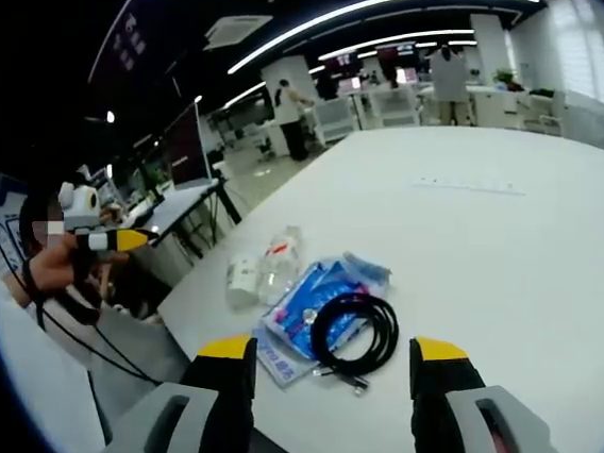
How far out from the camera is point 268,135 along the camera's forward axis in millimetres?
4018

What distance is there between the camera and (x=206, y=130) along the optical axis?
4453 mm

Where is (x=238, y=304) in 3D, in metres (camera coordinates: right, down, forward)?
(-0.118, 0.141, 0.385)

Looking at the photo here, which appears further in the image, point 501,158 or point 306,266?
point 501,158

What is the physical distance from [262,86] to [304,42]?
1.362m

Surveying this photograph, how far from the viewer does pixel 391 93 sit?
2.124 m

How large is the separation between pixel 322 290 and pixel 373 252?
0.122 meters

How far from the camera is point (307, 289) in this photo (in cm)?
32.0

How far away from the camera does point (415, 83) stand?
7.701ft

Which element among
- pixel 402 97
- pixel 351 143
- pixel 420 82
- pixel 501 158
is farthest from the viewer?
pixel 420 82

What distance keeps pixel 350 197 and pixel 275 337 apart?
0.389 meters

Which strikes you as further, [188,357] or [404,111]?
[404,111]

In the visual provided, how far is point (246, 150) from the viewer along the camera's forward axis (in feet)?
14.593

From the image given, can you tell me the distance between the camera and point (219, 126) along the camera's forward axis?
449.6 cm

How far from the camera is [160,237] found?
487mm

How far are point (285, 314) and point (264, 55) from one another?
5278mm

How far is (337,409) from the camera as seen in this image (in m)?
0.187

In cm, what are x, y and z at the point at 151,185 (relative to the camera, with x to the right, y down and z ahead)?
(-105.3, -28.7, 129.5)

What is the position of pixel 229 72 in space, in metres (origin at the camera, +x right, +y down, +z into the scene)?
(-1.713, -3.391, 3.970)

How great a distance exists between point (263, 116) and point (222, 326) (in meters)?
4.789

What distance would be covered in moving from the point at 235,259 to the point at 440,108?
3.049m

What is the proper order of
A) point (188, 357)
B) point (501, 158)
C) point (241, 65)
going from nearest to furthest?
point (188, 357), point (501, 158), point (241, 65)

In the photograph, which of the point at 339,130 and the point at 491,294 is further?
the point at 339,130
